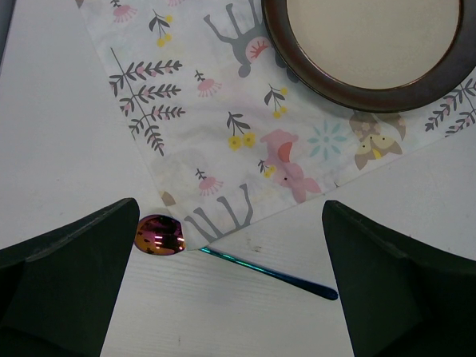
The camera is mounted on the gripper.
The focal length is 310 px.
<question>Is the iridescent spoon at column 160, row 236 to the right of the robot's fingers? True or false?</question>
<answer>False.</answer>
<question>The plate at column 373, row 29 needs to end up where the iridescent spoon at column 160, row 236 is; how far left/right, up/down and forward/back should it go by the camera's axes? Give it in cm.</question>
<answer>20.9 cm to the left; 20.3 cm down; 3.1 cm back.</answer>
<question>State whether the fingertips appear to the right or left of the cloth at column 189, row 109 in the image.</question>
<answer>Right.</answer>
<question>Is the gripper's fingertip position short of the cloth at column 189, row 109 after moving 9 cm forward? True or false?</question>
<answer>True.</answer>
<question>Which direction in the image, down or up, should the cloth at column 189, row 109 be moved toward the iridescent spoon at column 160, row 236?</question>
<answer>Down.</answer>
